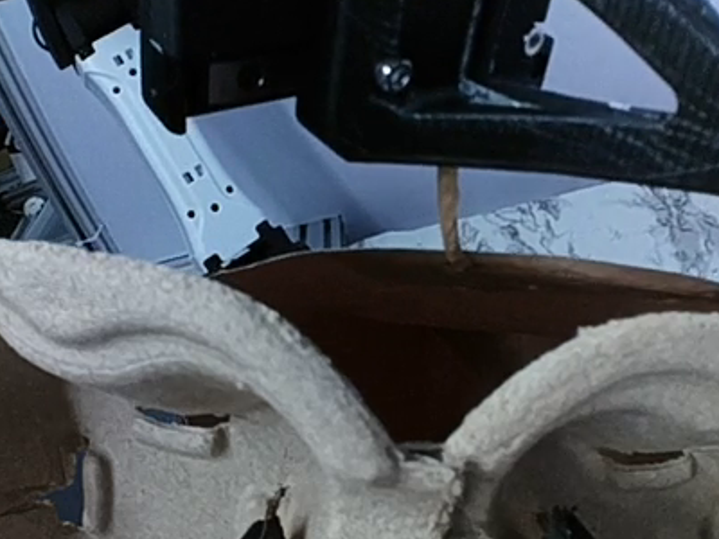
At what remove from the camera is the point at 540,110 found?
0.094m

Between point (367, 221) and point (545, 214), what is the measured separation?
212 mm

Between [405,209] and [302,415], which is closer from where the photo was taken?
[302,415]

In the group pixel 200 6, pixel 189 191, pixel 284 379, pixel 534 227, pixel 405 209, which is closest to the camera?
pixel 284 379

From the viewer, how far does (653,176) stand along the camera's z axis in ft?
0.276

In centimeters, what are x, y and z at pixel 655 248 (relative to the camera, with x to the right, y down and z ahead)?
(28.4, -1.8, 55.2)

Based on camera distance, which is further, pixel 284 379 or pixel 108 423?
pixel 108 423

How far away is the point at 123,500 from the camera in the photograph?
121 mm

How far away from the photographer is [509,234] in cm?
62.6

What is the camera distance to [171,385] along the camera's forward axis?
0.087 meters

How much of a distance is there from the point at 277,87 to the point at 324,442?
7.9cm

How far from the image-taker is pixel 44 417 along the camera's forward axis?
0.113 metres

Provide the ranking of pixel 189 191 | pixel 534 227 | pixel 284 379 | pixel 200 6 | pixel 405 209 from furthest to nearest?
pixel 405 209 > pixel 534 227 > pixel 189 191 > pixel 200 6 > pixel 284 379

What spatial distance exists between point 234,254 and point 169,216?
30.8 centimetres

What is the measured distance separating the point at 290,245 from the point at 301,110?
0.341 meters

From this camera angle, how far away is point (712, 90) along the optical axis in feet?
0.238

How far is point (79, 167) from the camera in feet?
2.188

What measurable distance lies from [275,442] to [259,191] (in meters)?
0.618

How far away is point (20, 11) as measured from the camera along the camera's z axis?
0.545 metres

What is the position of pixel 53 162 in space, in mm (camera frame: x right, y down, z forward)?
(-359, -119, 659)

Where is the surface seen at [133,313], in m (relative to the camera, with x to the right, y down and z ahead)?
(-0.028, 0.006, 0.074)

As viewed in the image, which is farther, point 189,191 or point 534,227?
point 534,227
